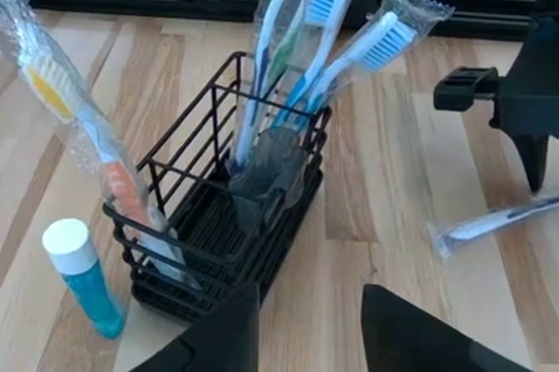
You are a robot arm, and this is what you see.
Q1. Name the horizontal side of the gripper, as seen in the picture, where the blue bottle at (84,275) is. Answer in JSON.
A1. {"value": "left"}

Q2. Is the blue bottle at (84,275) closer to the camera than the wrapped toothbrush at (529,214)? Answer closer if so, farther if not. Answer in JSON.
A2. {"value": "closer"}

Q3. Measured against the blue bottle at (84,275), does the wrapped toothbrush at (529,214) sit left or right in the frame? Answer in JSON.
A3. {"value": "right"}

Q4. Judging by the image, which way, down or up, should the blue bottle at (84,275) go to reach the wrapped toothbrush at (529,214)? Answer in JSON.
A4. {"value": "up"}

